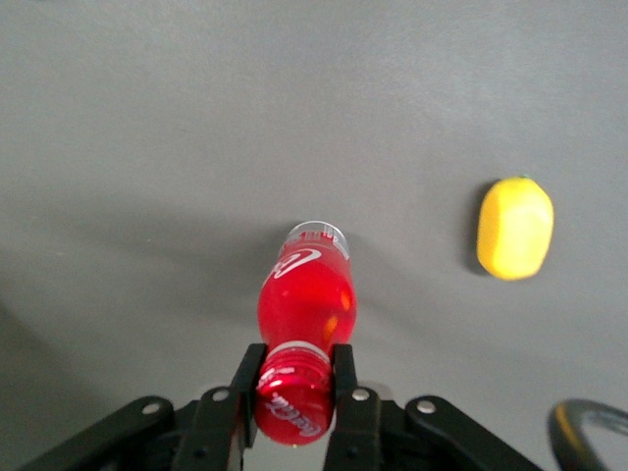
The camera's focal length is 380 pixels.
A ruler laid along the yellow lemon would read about 8.1 cm.
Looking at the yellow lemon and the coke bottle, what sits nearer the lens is the coke bottle.
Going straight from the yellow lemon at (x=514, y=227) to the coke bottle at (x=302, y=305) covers 19.8 cm.
